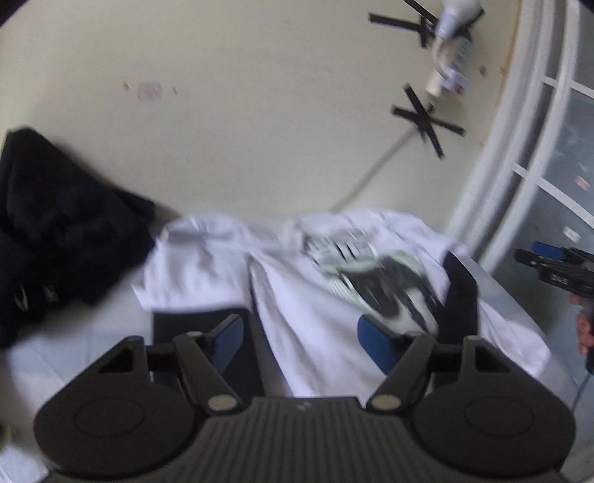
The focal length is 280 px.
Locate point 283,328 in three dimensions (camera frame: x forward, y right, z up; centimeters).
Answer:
(30.4, -2.1, -7.9)

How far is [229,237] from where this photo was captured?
0.435m

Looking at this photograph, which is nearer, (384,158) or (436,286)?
(436,286)

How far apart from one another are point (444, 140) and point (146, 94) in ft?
1.990

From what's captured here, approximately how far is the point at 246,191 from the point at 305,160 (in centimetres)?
11.7

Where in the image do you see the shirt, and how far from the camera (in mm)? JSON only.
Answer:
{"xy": [327, 297], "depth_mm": 359}

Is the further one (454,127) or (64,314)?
(454,127)

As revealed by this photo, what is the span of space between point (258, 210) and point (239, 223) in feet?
0.154

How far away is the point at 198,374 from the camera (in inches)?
2.85

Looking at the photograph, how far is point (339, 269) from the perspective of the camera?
424mm

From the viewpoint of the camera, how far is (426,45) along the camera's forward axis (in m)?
0.390

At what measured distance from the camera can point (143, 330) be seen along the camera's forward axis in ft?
0.829

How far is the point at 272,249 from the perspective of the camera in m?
0.432

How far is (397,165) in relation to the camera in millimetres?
547

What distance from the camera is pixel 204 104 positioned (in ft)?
1.184

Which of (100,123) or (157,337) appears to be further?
(100,123)

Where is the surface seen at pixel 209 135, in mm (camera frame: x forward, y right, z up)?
(394, -146, 191)

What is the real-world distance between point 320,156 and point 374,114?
0.430 feet

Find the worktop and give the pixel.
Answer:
(66,356)
